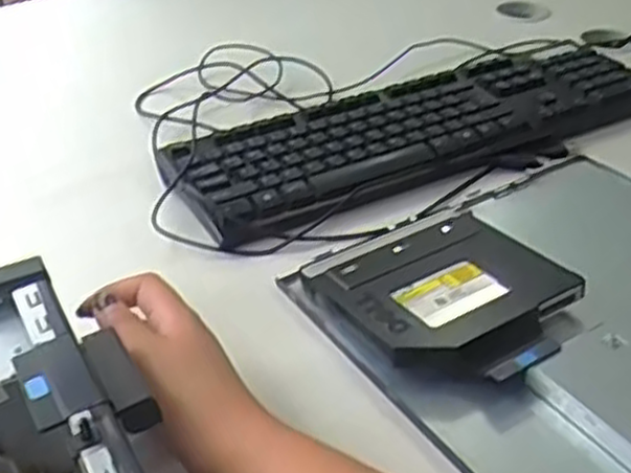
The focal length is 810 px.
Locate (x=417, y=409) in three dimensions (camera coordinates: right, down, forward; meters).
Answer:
(0.056, 0.095, 0.446)

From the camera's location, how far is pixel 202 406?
1.239ft

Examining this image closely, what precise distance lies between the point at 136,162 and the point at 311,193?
0.550 ft

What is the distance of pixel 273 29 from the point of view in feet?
3.646

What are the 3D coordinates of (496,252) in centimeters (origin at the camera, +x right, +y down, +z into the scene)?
(12.0, 1.1, 53.5)

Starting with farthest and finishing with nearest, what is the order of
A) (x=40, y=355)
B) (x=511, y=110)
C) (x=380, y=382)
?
(x=511, y=110)
(x=380, y=382)
(x=40, y=355)

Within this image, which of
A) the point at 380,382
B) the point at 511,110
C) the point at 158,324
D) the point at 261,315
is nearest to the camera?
the point at 158,324

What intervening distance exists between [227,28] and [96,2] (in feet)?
0.615

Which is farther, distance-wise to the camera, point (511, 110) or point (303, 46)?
point (303, 46)

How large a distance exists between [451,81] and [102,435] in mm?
514

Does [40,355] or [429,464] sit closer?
[40,355]

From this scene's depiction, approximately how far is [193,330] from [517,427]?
18.7cm

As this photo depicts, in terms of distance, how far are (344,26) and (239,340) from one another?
67.7 centimetres

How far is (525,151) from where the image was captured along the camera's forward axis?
2.164 feet

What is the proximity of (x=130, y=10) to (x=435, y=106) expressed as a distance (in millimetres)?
613

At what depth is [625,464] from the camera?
1.353ft

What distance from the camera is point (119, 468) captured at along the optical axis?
31.1cm

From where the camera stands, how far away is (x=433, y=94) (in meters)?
0.720

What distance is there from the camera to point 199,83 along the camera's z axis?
806 mm

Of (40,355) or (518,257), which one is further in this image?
(518,257)

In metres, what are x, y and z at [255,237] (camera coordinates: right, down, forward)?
(-0.042, 0.000, 0.578)

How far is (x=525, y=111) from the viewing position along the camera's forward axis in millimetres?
699

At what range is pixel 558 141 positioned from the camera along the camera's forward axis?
678mm
